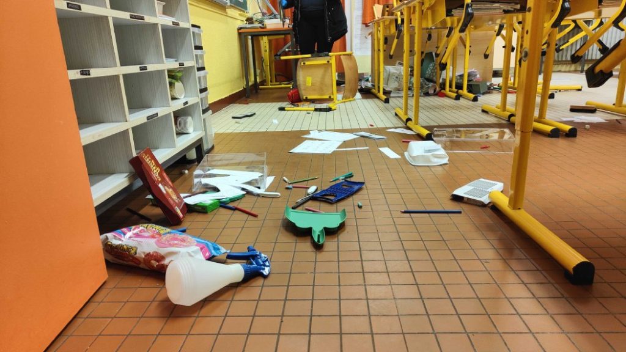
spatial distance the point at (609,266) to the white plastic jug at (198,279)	933mm
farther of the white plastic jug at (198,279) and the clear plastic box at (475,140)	the clear plastic box
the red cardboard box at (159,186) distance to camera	1430mm
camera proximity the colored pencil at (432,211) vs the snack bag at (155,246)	the snack bag
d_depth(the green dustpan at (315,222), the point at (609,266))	224mm
